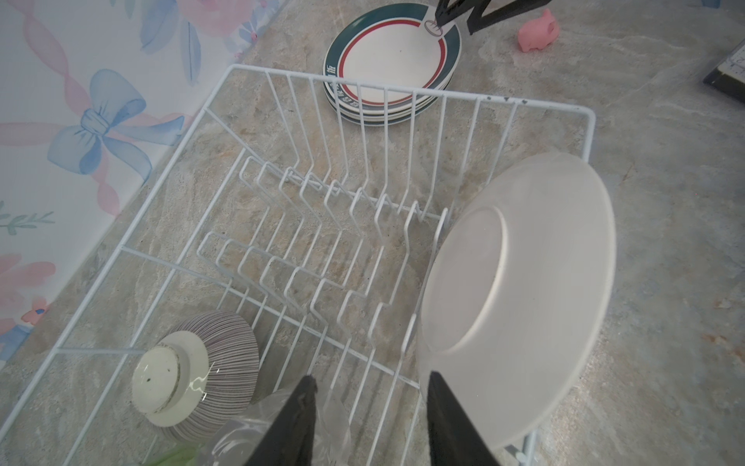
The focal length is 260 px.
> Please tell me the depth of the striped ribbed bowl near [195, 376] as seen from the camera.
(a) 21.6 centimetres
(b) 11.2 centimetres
a
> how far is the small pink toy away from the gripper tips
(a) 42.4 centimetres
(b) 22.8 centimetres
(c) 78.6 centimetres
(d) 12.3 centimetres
a
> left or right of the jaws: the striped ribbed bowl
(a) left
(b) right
a
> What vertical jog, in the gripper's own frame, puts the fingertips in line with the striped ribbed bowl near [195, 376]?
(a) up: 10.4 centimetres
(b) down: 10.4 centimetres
b
